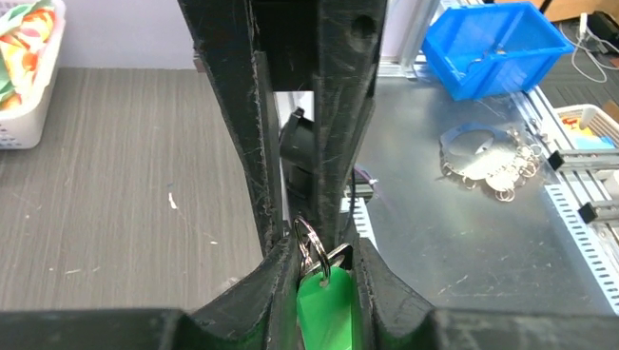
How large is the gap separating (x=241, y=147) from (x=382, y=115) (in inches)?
25.33

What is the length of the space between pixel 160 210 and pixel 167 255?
71mm

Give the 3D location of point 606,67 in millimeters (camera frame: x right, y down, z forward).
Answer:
(1866, -679, 2515)

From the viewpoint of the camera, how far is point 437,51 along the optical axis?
31.48 inches

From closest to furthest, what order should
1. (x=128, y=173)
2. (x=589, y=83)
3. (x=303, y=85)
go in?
(x=303, y=85), (x=128, y=173), (x=589, y=83)

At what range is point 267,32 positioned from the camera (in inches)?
6.05

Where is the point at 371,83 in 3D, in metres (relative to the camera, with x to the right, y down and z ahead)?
(0.019, -0.029, 0.129)

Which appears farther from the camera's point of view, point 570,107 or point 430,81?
point 570,107

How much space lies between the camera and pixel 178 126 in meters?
0.671

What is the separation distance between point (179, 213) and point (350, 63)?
49.8 cm

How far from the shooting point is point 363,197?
631mm

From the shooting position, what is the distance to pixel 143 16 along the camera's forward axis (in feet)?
2.285

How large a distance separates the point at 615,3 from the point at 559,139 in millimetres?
2682

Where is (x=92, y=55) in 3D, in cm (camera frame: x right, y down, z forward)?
(-37.0, -20.3, 72.5)

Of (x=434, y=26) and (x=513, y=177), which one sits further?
(x=434, y=26)

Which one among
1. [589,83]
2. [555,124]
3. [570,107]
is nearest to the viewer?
[555,124]

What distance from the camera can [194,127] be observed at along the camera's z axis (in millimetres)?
673

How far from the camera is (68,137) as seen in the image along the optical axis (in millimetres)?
629

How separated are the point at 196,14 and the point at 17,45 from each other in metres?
0.569

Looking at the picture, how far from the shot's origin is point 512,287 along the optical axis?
570 millimetres

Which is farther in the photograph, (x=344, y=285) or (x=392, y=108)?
(x=392, y=108)

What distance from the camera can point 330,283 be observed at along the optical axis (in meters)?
0.126

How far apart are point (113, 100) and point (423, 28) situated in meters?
0.568
